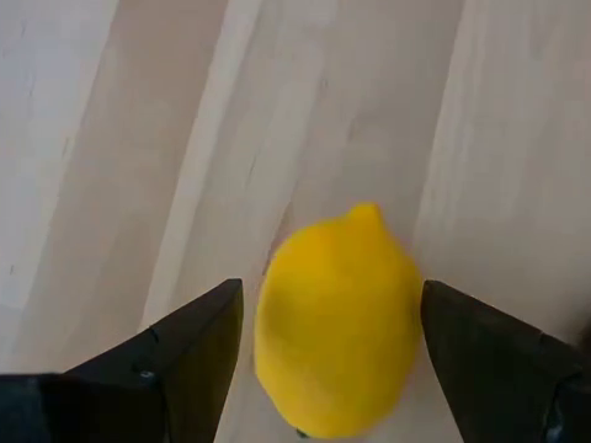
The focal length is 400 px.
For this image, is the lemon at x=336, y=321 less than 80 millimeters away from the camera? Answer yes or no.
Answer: No.
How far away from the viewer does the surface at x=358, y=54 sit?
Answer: About 161 millimeters.
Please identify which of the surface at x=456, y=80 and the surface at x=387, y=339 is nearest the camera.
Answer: The surface at x=387, y=339.
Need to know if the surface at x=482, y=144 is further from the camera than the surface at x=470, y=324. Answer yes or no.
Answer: Yes.
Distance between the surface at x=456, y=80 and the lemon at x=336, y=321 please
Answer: About 109 millimeters.
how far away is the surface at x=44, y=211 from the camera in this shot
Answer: About 166 millimeters.
